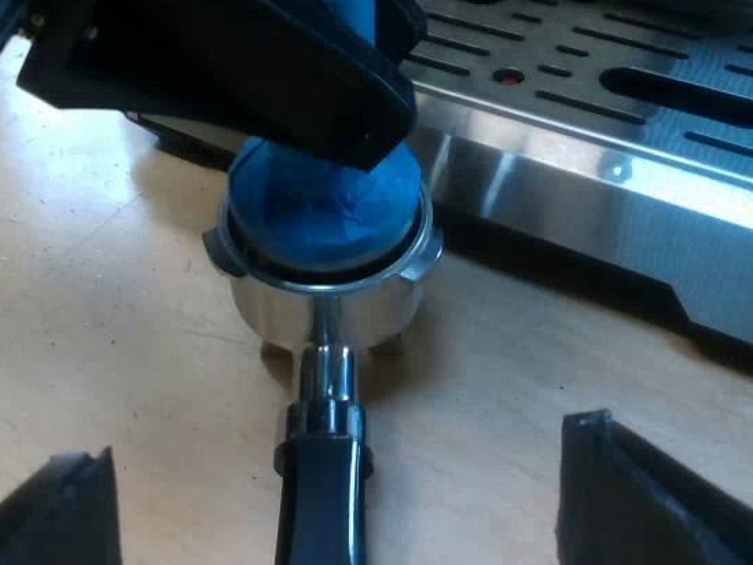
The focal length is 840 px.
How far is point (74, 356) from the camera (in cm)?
28.2
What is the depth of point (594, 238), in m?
0.265
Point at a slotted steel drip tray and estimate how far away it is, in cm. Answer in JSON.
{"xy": [586, 118], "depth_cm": 27.0}
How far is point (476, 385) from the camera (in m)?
0.267
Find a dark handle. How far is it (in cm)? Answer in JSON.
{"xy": [323, 469], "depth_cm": 20.7}
